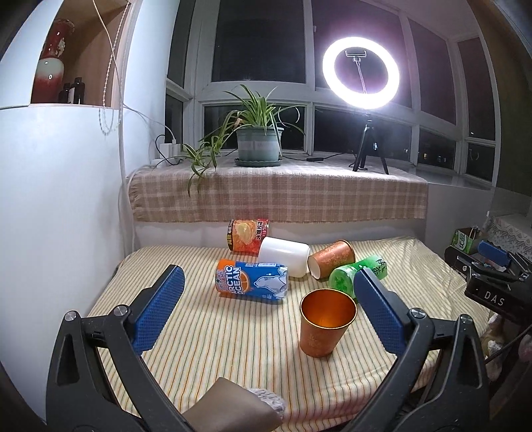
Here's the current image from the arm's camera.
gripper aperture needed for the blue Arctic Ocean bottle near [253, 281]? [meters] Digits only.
0.059
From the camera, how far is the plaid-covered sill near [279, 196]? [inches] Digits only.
20.3
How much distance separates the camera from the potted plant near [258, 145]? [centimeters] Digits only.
56.7
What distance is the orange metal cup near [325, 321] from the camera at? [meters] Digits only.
0.262
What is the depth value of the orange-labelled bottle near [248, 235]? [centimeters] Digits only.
46.5
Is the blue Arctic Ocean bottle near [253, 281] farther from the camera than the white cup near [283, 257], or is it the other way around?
white cup
